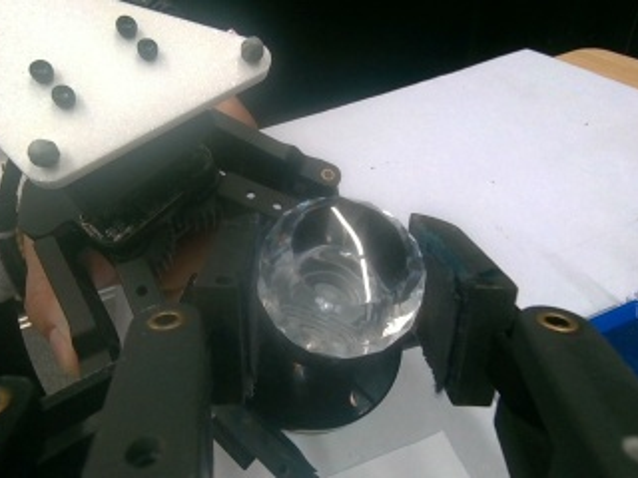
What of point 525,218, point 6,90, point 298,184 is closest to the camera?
point 6,90

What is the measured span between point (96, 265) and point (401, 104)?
380mm

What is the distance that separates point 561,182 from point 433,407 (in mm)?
211

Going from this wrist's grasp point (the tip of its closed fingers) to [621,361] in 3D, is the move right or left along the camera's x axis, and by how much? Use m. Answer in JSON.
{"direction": "right", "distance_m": 0.040}

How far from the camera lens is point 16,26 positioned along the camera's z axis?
87 mm

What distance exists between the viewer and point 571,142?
1.198ft

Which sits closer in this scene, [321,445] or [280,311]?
[280,311]

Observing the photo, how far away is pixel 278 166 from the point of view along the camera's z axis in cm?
14.9

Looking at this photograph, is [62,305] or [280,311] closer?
[280,311]

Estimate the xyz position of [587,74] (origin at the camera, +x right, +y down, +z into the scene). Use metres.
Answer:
(0.273, -0.168, 0.451)

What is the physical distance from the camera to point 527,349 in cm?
6.9

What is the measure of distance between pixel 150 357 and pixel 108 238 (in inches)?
3.01

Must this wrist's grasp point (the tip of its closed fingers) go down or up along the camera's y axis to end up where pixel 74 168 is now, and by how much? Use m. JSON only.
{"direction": "up", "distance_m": 0.023}

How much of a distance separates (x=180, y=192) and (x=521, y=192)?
0.890 ft

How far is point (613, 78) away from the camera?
47.4 centimetres

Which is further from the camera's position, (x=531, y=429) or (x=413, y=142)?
(x=413, y=142)

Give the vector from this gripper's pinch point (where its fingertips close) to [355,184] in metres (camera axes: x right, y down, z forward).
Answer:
(0.026, -0.053, 0.244)

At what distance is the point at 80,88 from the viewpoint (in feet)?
0.290

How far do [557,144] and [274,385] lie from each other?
35.1 centimetres

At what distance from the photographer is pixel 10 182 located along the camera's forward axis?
0.600 ft

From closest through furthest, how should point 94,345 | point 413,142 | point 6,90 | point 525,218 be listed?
point 6,90 < point 94,345 < point 525,218 < point 413,142

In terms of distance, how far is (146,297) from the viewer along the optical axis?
0.420 feet

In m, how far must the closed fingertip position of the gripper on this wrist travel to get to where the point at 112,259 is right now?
0.071

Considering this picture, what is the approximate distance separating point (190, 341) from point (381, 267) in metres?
0.042

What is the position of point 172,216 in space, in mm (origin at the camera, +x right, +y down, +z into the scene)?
(-47, -7, 138)

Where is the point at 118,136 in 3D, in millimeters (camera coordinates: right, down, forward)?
(-42, -22, 89)

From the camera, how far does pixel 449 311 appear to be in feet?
0.277
